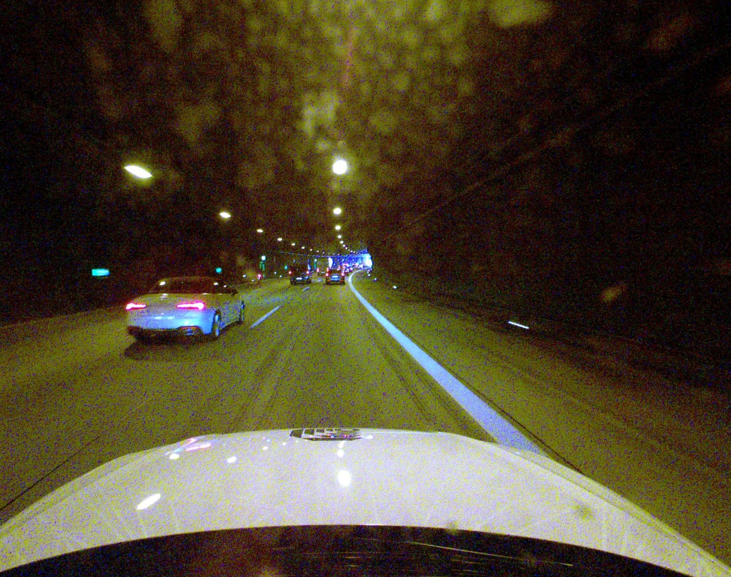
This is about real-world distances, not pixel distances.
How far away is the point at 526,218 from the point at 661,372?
6313 millimetres

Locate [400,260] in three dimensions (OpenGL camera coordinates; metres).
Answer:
(2.49, 2.19, -33.52)

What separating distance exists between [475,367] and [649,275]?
343 centimetres

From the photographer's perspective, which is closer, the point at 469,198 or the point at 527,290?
the point at 527,290

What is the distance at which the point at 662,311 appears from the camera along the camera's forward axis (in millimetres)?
7370

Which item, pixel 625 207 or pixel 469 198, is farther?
pixel 469 198

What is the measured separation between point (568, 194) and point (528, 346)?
3.56 meters

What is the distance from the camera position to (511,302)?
13074mm

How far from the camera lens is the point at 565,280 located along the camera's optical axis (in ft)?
32.9

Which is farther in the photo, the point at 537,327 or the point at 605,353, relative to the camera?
the point at 537,327

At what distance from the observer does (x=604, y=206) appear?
28.0 ft

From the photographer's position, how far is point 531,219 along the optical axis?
37.5 feet

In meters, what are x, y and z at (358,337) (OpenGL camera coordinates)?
(-0.21, -1.05, -9.35)

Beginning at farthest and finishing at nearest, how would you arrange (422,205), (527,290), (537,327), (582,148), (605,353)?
(422,205) → (527,290) → (537,327) → (582,148) → (605,353)

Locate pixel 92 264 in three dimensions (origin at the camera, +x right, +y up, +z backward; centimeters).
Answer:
(-1250, 108, -1817)

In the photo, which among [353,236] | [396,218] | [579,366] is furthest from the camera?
[353,236]

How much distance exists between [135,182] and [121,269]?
24.9ft

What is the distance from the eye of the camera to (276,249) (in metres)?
68.7

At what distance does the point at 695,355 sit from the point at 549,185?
4.94m

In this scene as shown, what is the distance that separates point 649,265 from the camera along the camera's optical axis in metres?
7.53

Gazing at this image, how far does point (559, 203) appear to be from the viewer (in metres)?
10.1

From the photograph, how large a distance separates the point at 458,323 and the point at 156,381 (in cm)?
816

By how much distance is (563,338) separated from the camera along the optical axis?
869 centimetres
